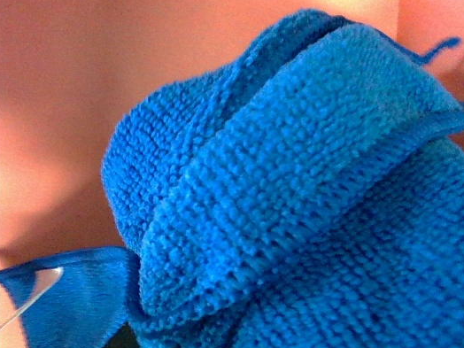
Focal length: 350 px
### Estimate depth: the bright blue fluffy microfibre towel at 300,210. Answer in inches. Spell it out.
Two inches.

